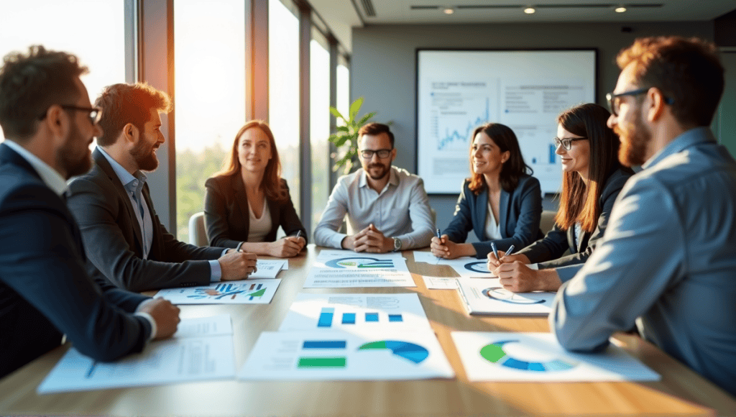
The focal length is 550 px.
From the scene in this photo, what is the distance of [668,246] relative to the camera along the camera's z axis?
3.66 feet

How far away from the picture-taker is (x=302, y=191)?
6.30 metres

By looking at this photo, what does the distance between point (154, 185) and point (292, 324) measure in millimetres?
1935

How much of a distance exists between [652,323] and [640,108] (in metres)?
0.50

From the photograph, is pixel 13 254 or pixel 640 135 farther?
pixel 640 135

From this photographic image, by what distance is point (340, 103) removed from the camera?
342 inches

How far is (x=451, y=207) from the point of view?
6.71 m

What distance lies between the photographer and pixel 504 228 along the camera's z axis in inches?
126

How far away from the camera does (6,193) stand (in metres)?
1.07

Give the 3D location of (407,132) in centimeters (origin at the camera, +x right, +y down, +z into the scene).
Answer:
(48, -91, 660)

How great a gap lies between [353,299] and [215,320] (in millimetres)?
431

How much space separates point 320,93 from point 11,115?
20.3ft

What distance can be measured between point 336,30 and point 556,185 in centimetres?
343

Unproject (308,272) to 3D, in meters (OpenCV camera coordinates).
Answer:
(-0.24, 0.26, 2.19)

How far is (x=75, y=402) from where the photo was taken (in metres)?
0.97

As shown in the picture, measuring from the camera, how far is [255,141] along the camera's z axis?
3.22 m

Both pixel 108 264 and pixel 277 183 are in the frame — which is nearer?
pixel 108 264

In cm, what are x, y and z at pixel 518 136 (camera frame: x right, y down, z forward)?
(176, -84, 645)

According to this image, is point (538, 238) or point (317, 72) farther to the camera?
point (317, 72)

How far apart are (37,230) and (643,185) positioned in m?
1.22

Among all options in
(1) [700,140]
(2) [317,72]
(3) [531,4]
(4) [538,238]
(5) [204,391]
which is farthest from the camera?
(2) [317,72]

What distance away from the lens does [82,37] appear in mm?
2438

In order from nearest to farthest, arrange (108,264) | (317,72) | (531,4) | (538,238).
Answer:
(108,264) < (538,238) < (531,4) < (317,72)
